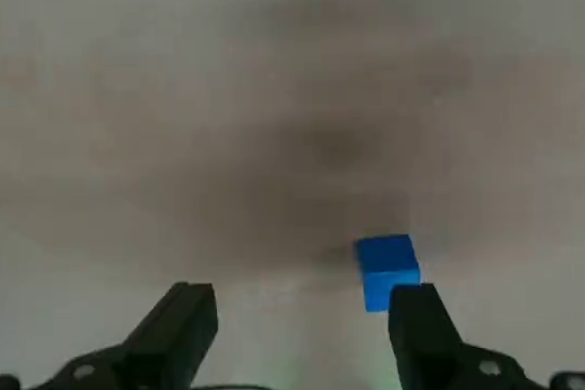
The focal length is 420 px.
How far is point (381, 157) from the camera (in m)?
0.360
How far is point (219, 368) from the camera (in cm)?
48.6
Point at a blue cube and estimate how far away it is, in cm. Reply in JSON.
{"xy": [389, 271], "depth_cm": 36.0}
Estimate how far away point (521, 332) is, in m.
0.479
